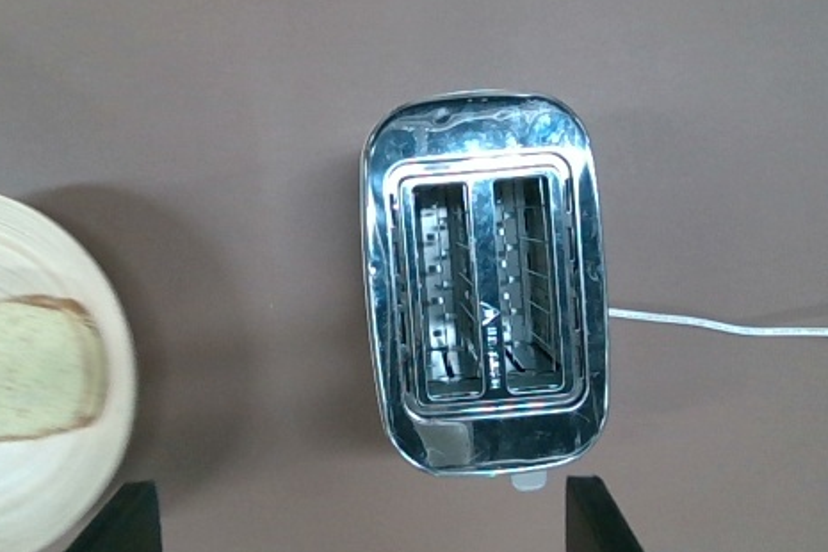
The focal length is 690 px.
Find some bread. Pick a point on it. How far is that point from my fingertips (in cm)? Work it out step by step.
Where the fingertips would meet: at (363, 490), depth ~ 16.4 cm
Bread: at (15, 369), depth ~ 58.0 cm
Ahead = object depth - fingertip depth = 58.0 - 16.4 = 41.6 cm
Right of the fingertips ~ -32.3 cm
Down from the fingertips ~ 5.0 cm
Total distance = sqrt(ahead**2 + right**2 + down**2) = sqrt(41.6**2 + (-32.3)**2 + 5.0**2) = 52.9 cm
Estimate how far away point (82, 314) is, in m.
0.587
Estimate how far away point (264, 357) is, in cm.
62.4
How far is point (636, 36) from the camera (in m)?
0.615
